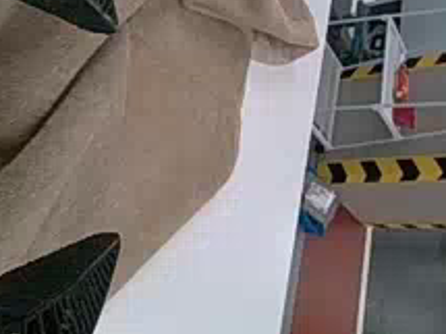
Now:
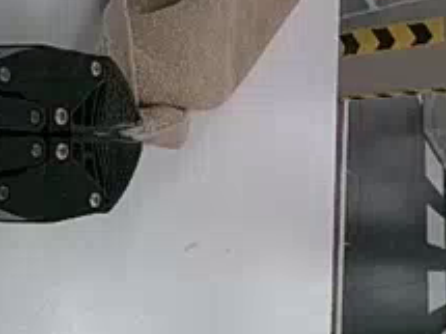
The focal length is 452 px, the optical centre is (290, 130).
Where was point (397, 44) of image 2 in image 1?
[422, 177]
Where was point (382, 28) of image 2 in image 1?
[407, 158]
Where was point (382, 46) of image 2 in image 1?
[406, 178]
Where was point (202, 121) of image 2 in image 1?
out of view
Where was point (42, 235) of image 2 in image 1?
out of view
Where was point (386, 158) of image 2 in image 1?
[414, 291]
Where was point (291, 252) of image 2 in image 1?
out of view
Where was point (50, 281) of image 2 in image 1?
out of view
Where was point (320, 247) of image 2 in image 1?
out of view
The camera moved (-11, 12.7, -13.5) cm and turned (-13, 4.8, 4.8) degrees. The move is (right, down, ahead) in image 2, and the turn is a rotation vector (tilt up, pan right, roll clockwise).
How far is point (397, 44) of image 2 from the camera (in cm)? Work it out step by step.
Same point in image 1: (422, 177)
Lens distortion: small
Without the rotation = (422, 177) rotated by (13, -4.8, -4.8) degrees = (381, 65)
Parallax in y = 65 - 44 = 21 px
Pixels from centre = 65 - 130 = -65 px
Depth = (focal length × move down - pixels from centre × move ahead) / parallax = (452 × 12.7 - (-65) × (-13.5)) / 21 = (5740.4 - 877.5) / 21 = 4862.9 / 21 = 231.6 cm
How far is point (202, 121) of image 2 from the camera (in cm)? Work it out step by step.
Same point in image 1: out of view, so can't triangulate
Depth ≈ 37.0 cm
